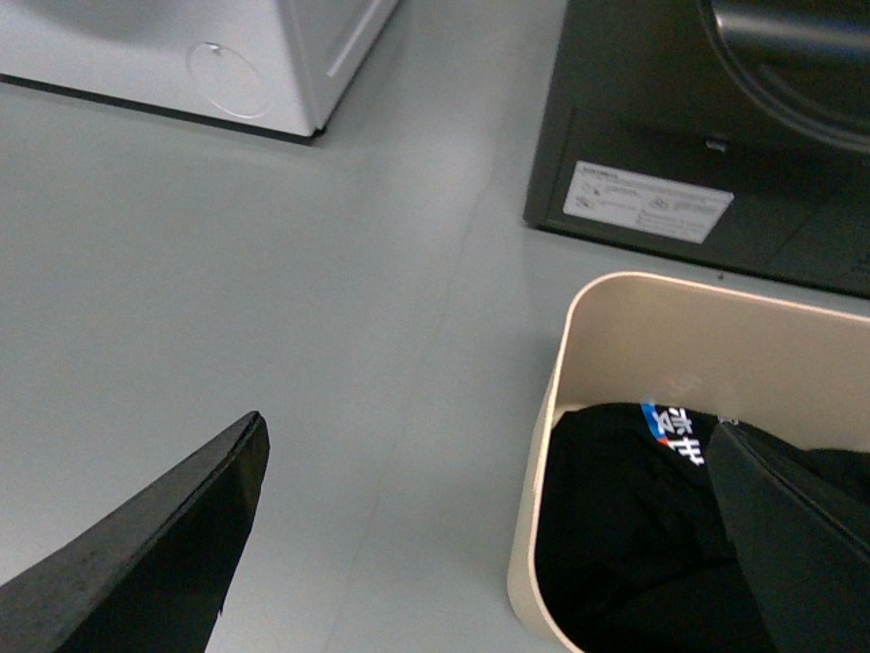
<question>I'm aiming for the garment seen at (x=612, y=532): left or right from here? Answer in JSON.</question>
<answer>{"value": "right"}</answer>
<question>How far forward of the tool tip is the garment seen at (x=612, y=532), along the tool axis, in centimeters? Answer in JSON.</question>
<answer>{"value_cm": 23.6}</answer>
